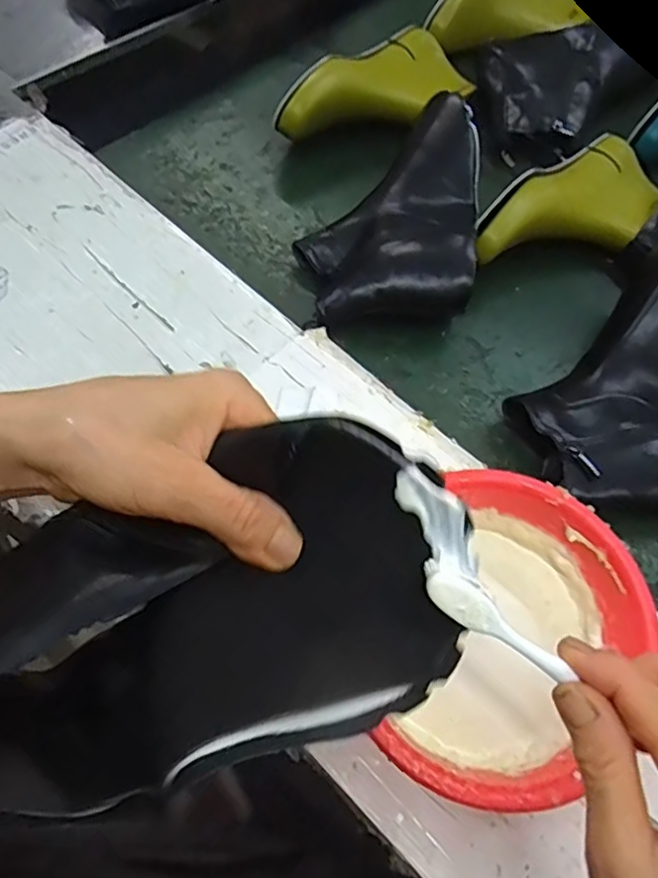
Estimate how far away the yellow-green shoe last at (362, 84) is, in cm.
67.9
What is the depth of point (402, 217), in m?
0.57
